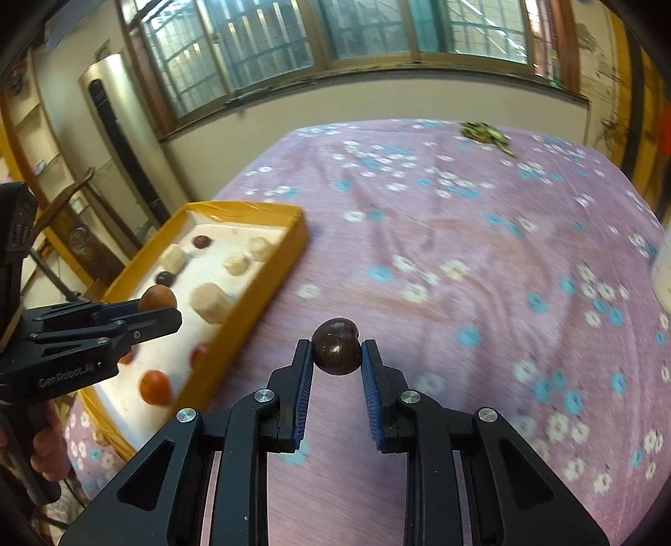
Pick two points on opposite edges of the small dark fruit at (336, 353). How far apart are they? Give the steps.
Real size ≈ 2.8 cm
Endpoints: (333, 319), (339, 375)
Size in pixels = √((339 − 333)² + (375 − 319)²) = 56 px
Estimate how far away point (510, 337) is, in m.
0.17
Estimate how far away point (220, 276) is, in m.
0.29
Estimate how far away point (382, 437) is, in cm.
6.3
